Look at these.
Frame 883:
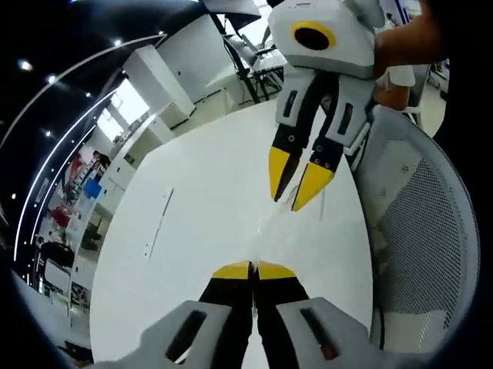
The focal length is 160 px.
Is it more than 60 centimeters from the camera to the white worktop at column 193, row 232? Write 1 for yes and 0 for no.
0
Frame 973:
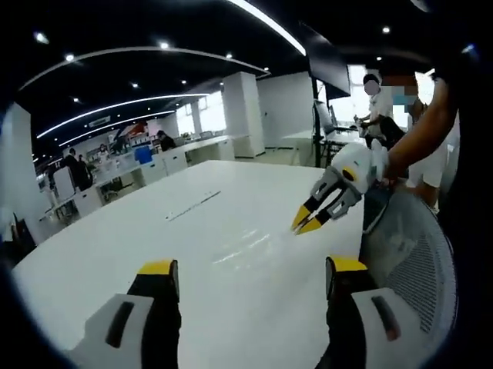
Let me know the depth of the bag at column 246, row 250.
38.0 centimeters.
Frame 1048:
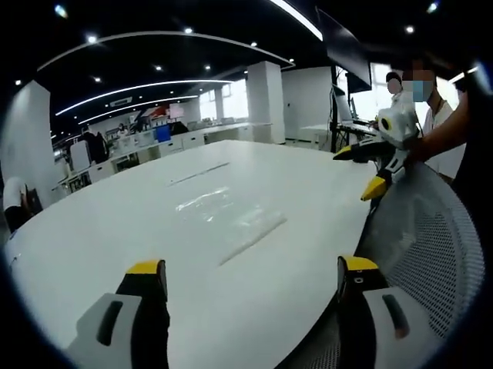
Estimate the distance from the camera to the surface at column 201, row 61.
349.6 centimeters.
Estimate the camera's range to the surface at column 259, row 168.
63.7 centimeters.
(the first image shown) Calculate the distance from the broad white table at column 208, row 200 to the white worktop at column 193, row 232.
10.1 centimeters.
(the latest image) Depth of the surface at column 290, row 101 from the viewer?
443.7 centimeters.
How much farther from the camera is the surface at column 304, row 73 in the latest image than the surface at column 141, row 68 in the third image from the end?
130.9 centimeters.
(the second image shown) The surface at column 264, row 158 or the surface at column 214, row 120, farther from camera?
The surface at column 214, row 120.
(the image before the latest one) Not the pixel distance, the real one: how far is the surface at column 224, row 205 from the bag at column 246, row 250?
26.2 centimeters.
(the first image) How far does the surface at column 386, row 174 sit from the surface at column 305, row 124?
20.9 centimeters.
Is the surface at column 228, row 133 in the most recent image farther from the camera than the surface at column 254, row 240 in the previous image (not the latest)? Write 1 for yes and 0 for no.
1
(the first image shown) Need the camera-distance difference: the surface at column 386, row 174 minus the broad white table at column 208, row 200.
-24.1 centimeters.
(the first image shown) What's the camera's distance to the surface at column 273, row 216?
34.4 centimeters.
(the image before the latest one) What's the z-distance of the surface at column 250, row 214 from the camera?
53.1 centimeters.
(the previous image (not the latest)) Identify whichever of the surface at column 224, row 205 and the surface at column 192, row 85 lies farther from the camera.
The surface at column 192, row 85.
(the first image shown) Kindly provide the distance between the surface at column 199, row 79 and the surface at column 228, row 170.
451.7 centimeters.
